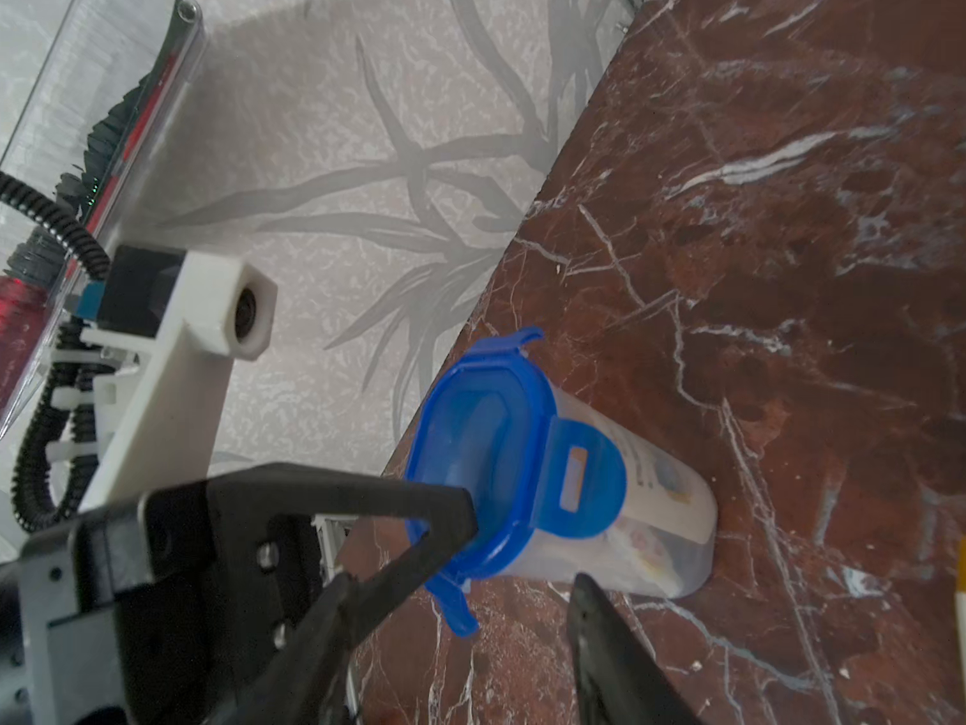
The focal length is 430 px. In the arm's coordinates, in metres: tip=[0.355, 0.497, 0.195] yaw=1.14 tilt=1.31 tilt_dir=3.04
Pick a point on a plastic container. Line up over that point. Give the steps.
Plastic container: at (592, 503)
Going straight down, the gripper lands at: (792, 657)
Error right in the image: about -0.008 m
Error up in the image: about 0.037 m
Image right, in the arm's axes = (cos(yaw), sin(yaw)) = (cos(1.14), sin(1.14)) = (0.418, 0.909)
Image up, in the arm's axes = (-sin(yaw), cos(yaw)) = (-0.909, 0.418)
Move = error right * image right + error up * image up = -0.008 * (0.418, 0.909) + 0.037 * (-0.909, 0.418) = (-0.037, 0.008) m
Target = tip + move = (0.355, 0.497) + (-0.037, 0.008) = (0.318, 0.505) m
Length of the move = sqrt((-0.037)^2 + 0.008^2) = 0.038 m
Lined up already (within 0.02 m)? 0.038 >= 0.02, so no
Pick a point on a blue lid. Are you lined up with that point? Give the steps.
Blue lid: at (494, 444)
Going straight down, the gripper lands at: (792, 657)
Error right in the image: about -0.028 m
Error up in the image: about 0.056 m
Image right, in the arm's axes = (cos(yaw), sin(yaw)) = (cos(1.14), sin(1.14)) = (0.418, 0.909)
Image up, in the arm's axes = (-sin(yaw), cos(yaw)) = (-0.909, 0.418)
Move = error right * image right + error up * image up = -0.028 * (0.418, 0.909) + 0.056 * (-0.909, 0.418) = (-0.063, -0.002) m
Target = tip + move = (0.355, 0.497) + (-0.063, -0.002) = (0.292, 0.495) m
Length of the move = sqrt((-0.063)^2 + (-0.002)^2) = 0.063 m
Lined up (within 0.02 m)? 0.063 >= 0.02, so no
